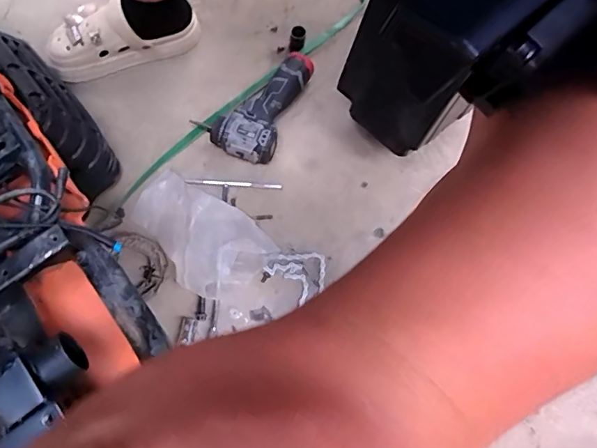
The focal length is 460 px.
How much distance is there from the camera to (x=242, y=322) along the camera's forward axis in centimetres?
67.9

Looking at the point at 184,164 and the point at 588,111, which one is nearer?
the point at 588,111

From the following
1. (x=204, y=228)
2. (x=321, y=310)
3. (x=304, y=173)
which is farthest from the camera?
(x=304, y=173)

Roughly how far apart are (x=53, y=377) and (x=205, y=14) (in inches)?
28.12

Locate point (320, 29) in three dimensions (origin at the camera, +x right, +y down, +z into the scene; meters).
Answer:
(0.040, -0.360, 0.852)

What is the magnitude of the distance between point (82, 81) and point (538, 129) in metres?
0.82

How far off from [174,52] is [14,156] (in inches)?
18.70

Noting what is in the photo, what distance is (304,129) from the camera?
30.99 inches

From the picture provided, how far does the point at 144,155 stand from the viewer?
74.4 cm

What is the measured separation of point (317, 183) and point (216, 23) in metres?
0.37

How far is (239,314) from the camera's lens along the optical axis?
2.239 ft

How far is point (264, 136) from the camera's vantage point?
71.6 centimetres

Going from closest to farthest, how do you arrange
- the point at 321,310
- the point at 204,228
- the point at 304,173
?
the point at 321,310 < the point at 204,228 < the point at 304,173

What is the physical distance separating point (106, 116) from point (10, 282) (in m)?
0.46

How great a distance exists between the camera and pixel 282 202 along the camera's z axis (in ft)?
2.44

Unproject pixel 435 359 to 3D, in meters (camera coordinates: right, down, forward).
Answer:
(0.030, 0.030, 0.107)

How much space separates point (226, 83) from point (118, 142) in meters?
0.22

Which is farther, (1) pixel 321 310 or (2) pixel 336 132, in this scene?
(2) pixel 336 132

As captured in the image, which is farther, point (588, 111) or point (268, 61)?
point (268, 61)

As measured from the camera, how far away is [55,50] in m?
0.75

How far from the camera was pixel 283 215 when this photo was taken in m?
0.74

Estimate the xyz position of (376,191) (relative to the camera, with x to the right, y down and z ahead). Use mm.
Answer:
(124, -52, 759)

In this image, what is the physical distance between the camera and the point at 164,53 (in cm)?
81.6
